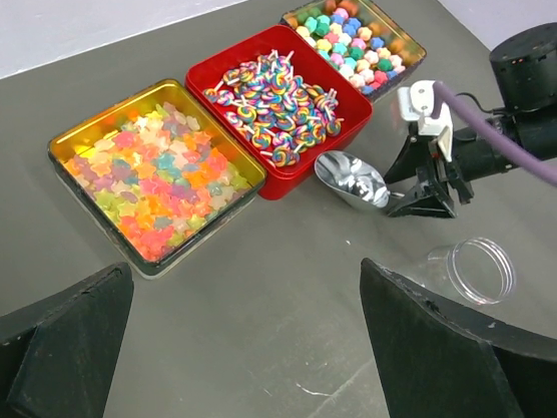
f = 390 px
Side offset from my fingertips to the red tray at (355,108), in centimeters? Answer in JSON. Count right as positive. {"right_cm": 14.9}
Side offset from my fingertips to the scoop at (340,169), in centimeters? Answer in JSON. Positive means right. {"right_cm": 10.9}
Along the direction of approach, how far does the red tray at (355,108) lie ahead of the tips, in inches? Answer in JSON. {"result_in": 14.7}
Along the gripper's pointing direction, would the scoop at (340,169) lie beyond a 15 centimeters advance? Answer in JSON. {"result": true}
